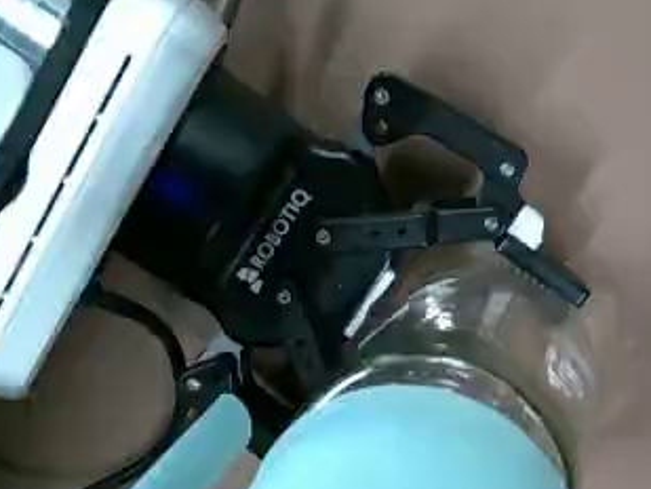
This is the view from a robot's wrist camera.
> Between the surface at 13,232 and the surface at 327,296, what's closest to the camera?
the surface at 13,232
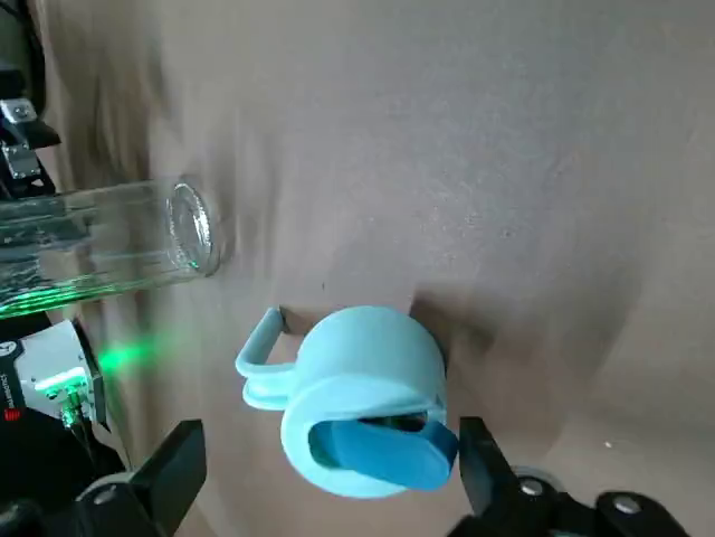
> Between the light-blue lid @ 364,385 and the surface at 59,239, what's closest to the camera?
the light-blue lid @ 364,385
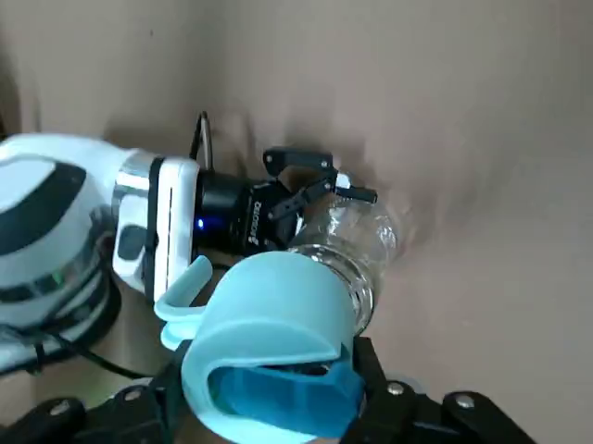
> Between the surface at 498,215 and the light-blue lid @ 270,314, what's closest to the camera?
the light-blue lid @ 270,314
